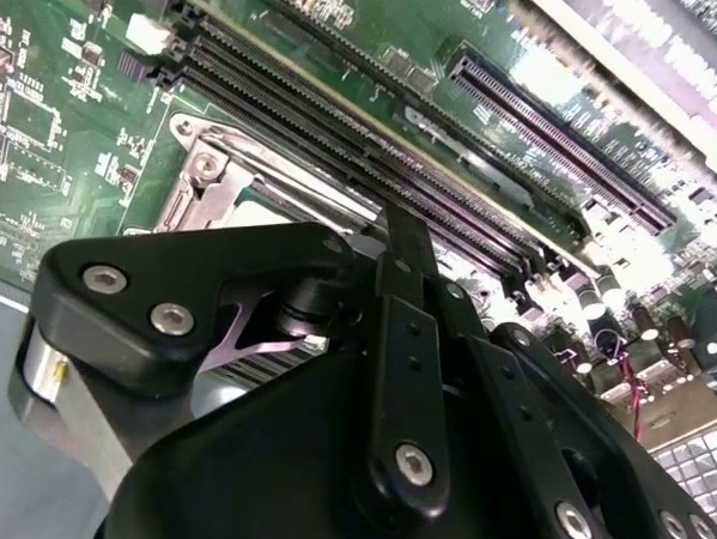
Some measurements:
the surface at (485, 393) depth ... 8.9 cm
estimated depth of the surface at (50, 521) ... 17.3 cm
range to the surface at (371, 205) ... 16.6 cm
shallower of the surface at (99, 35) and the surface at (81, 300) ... The surface at (81, 300)
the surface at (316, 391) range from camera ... 7.8 cm
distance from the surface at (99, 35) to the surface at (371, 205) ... 9.9 cm
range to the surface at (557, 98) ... 14.0 cm
